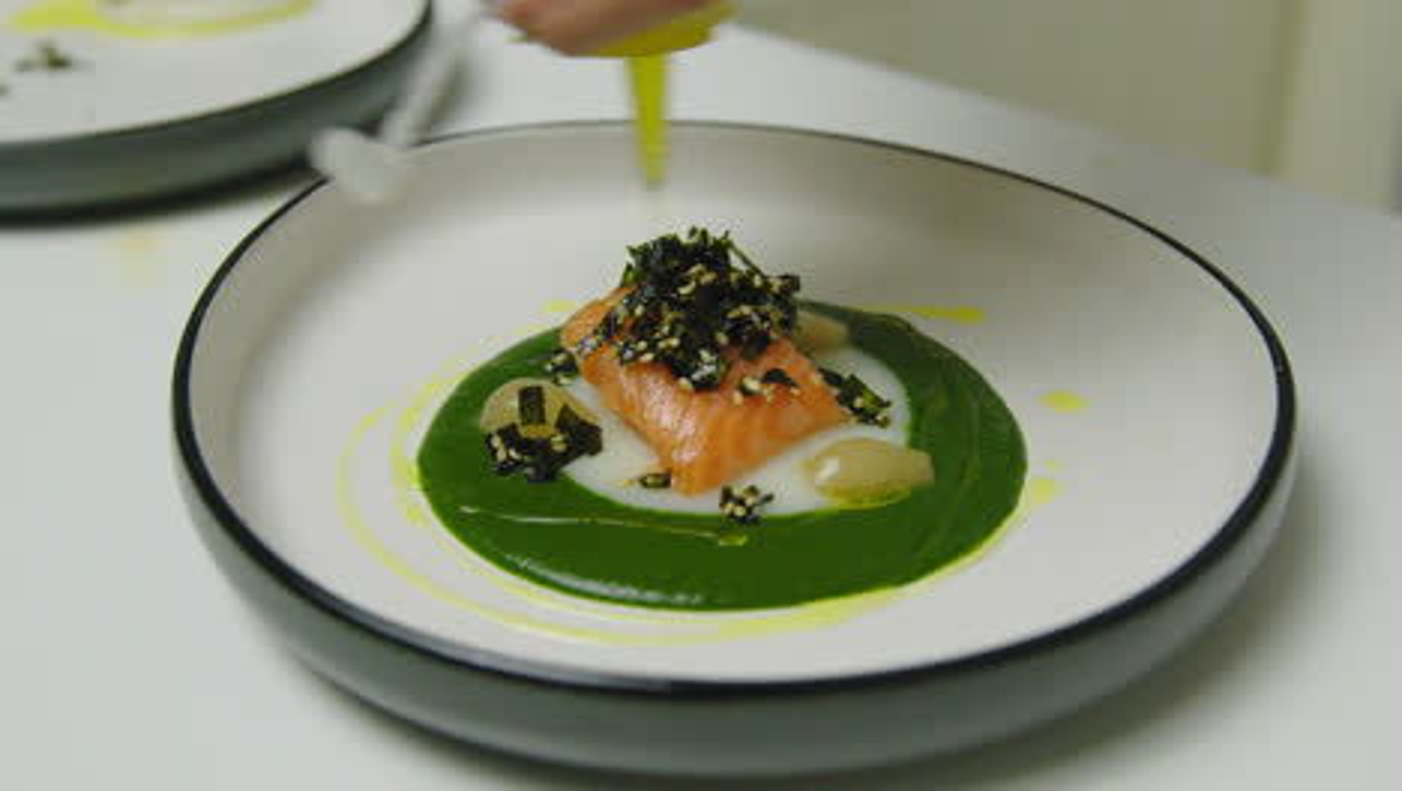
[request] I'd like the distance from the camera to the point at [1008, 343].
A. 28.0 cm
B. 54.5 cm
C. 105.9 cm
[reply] B.
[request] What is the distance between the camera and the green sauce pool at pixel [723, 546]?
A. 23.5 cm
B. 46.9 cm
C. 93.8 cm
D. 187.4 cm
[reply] B.
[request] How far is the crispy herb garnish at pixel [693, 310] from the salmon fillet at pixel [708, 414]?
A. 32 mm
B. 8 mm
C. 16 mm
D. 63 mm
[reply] A.
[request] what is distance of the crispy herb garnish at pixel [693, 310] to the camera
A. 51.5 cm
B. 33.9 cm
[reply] A.
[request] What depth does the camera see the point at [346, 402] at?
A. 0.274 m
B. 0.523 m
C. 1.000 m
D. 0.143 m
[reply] B.
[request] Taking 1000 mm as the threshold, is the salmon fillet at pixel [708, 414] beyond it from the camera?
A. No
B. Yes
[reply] A.
